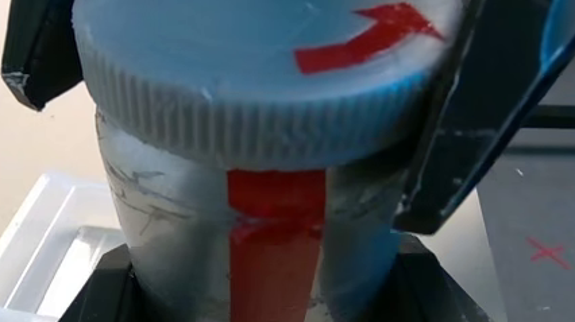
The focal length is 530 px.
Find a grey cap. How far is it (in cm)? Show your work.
Pixel: (251, 38)
Endpoints: (77, 39), (448, 39)
Size in pixels = 448 - 77 = 371 px
Real size ≈ 4.6 cm
Depth = focal length · real size / size in pixels = 530 · 4.6 / 371 = 6.6 cm
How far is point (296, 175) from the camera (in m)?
0.068
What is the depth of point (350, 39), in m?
0.064
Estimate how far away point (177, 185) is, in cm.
7.1
